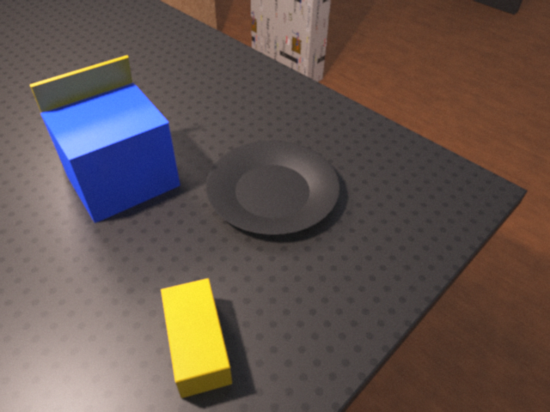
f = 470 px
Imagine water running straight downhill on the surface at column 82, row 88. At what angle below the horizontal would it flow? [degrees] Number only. 79
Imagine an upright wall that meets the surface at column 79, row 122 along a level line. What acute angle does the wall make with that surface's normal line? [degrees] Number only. 0
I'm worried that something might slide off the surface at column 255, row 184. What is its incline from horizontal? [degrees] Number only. 0
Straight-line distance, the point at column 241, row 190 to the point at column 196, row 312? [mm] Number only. 217
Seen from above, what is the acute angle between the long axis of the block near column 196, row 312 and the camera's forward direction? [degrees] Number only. 17
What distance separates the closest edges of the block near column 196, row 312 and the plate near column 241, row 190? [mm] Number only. 94
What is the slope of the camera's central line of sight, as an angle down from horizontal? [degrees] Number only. 47
